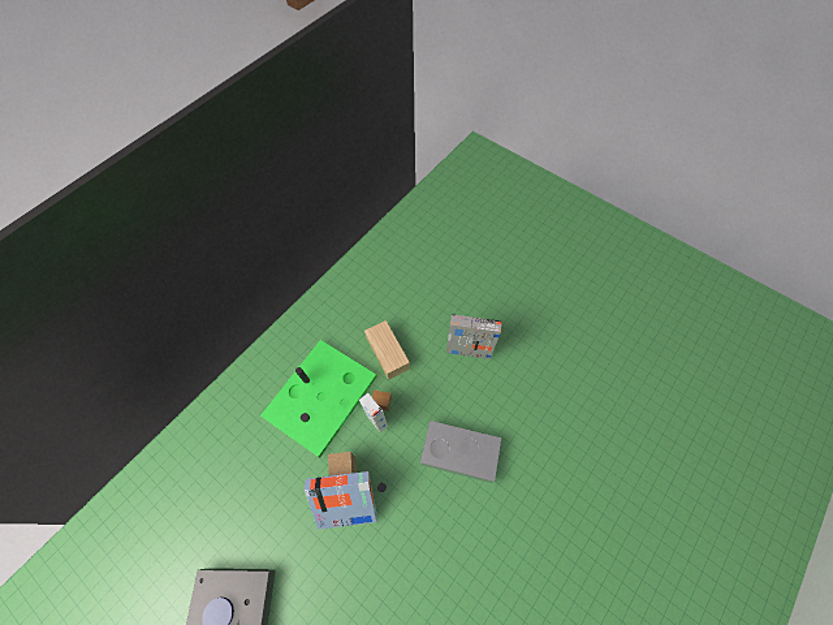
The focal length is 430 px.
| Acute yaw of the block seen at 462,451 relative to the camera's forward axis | 75° |
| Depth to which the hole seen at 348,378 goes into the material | 1.5 centimetres |
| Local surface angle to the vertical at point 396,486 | 90° |
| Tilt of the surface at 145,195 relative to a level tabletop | 90° |
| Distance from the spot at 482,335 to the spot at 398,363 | 19.5 centimetres |
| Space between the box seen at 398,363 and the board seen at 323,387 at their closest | 2.0 centimetres |
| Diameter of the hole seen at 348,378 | 2.8 centimetres |
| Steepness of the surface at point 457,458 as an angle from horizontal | 1° |
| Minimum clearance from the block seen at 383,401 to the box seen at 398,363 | 3.9 centimetres |
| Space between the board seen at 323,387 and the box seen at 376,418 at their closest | 3.4 centimetres |
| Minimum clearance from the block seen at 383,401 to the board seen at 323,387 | 2.1 centimetres |
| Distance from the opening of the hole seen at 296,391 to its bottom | 0.9 centimetres |
